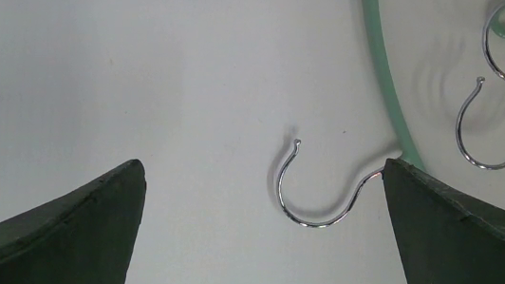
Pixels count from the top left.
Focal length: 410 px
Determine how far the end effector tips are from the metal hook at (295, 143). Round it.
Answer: About 10cm
